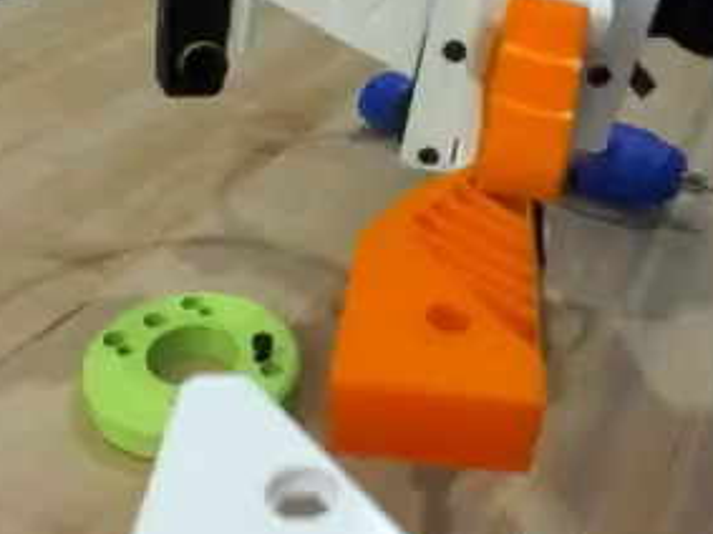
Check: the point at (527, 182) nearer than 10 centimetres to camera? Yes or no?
No
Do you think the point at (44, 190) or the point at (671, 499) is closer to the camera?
The point at (671, 499)
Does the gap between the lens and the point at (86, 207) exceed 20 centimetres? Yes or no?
Yes
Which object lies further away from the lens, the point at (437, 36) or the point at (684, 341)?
The point at (684, 341)
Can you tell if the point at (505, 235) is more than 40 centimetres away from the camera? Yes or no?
No
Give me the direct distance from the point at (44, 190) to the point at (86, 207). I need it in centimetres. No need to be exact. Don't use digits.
Three centimetres
